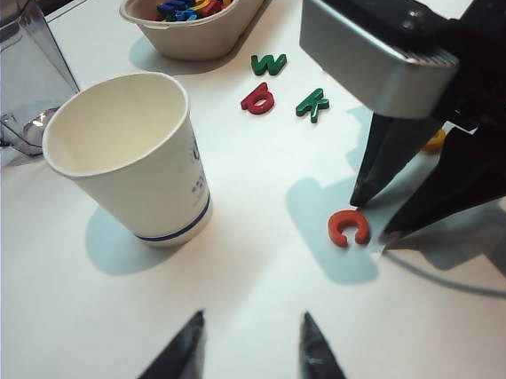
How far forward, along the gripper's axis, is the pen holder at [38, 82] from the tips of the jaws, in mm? 210 mm
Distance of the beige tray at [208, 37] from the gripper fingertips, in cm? 30.2 cm
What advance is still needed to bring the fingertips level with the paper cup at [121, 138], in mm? 155 mm
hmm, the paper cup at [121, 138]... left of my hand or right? Left
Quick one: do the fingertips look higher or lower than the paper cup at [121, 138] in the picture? Lower
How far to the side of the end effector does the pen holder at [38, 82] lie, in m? 0.169 m left
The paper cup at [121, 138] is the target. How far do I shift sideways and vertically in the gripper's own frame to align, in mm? 95 mm left / 24 mm down
